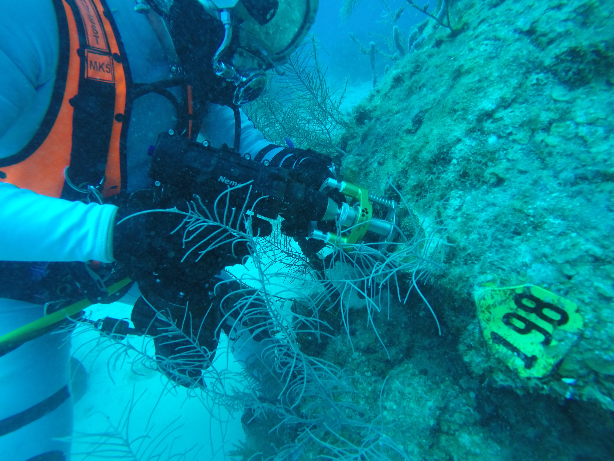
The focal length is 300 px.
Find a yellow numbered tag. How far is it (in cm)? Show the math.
Pixel: (528, 326)
Edges: (475, 300), (570, 346)
Size in pixels = √((570 - 475)² + (346 - 300)²) = 106 px
True size ≈ 8.5 cm
Distance = focal length × true size / size in pixels = 300 × 8.5 / 106 = 24.1 cm
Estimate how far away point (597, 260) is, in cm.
24.2
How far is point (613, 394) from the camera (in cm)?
22.1
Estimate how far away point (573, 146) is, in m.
0.282
